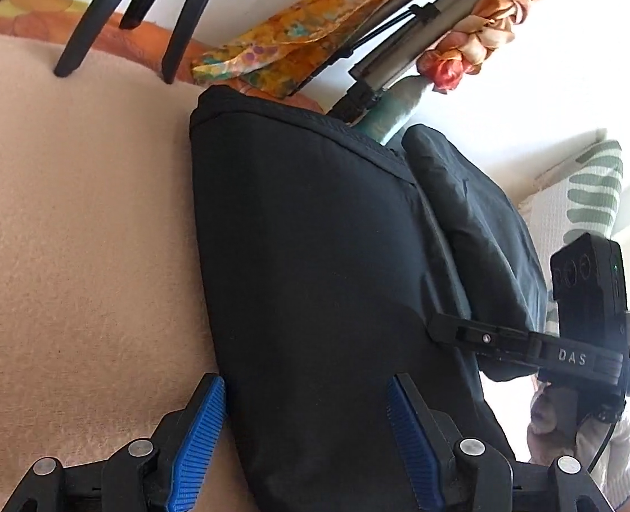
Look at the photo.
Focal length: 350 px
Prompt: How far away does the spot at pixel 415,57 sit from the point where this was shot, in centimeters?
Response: About 24.5 cm from the camera.

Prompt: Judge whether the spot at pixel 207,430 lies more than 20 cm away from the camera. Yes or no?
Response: No.

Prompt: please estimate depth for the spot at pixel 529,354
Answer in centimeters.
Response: About 16.2 cm from the camera.

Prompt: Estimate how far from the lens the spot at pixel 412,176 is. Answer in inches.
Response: 10.2 in from the camera.

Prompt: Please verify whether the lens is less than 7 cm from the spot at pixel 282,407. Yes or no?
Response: No.

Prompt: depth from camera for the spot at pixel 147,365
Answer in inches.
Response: Close to 4.2 in.

